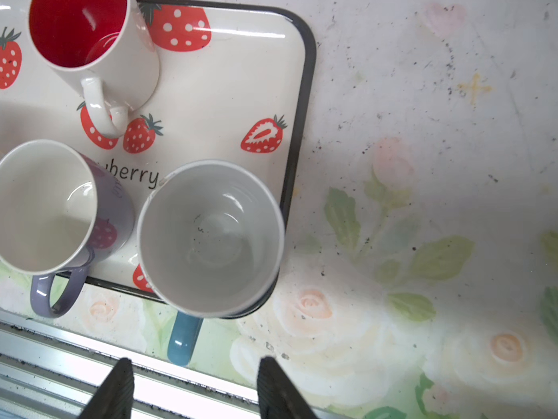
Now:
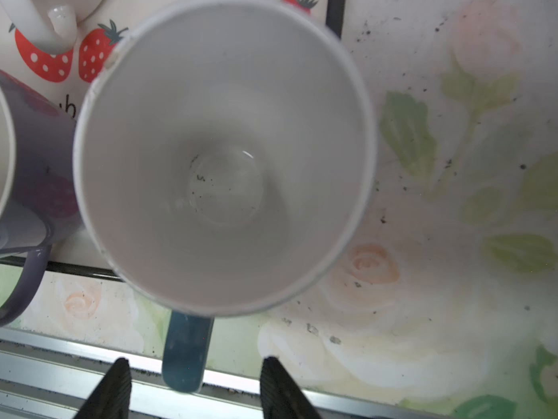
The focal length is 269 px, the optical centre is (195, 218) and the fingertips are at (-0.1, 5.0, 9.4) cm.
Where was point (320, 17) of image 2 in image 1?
[288, 135]
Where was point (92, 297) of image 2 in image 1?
[111, 306]
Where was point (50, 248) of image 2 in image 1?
[89, 267]
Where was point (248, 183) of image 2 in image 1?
[232, 237]
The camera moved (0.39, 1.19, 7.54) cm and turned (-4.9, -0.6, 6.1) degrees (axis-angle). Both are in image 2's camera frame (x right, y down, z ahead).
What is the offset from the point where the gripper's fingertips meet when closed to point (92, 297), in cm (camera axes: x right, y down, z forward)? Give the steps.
Match in image 1: (111, 306)
Lens distortion: small
With the camera's turn undone = (111, 306) rotated by (4.9, 0.6, -6.1) degrees = (124, 289)
Parallax in x = 124 - 92 = 32 px
Pixels from centre = 124 - 195 = -71 px
Depth = (focal length × move right - pixels from centre × move ahead) / parallax = (269 × 0.39 - (-71) × 7.54) / 32 = (104.91 - (-535.34)) / 32 = 640.25 / 32 = 20.0 cm
Right of the camera ≈ -7.7 cm
Down from the camera ≈ 5.5 cm
Offset = (right, down, depth) - fingertips = (-7.7, 5.5, 20.0) - (-0.1, 5.0, 9.4) = (-7.6, 0.5, 10.6) cm
If I closed now, would that point be between the fingertips? no
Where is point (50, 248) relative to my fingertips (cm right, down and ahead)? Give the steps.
Match in image 1: (89, 267)
Lens distortion: small
With the camera's turn undone = (89, 267) rotated by (4.9, 0.6, -6.1) degrees = (98, 254)
Parallax in x = 98 - 50 = 48 px
Pixels from centre = 98 - 195 = -97 px
Depth = (focal length × move right - pixels from centre × move ahead) / parallax = (269 × 0.39 - (-97) × 7.54) / 48 = (104.91 - (-731.38)) / 48 = 836.29 / 48 = 17.4 cm
Right of the camera = (x - centre x) × depth / focal length = (50 - 195) × 17.4 / 269 = -9.4 cm
Down from the camera = (y - centre y) × depth / focal length = (248 - 218) × 17.4 / 269 = 1.9 cm
Offset = (right, down, depth) - fingertips = (-9.4, 1.9, 17.4) - (-0.1, 5.0, 9.4) = (-9.3, -3.1, 8.0) cm
If I closed now, would that point be between the fingertips? no
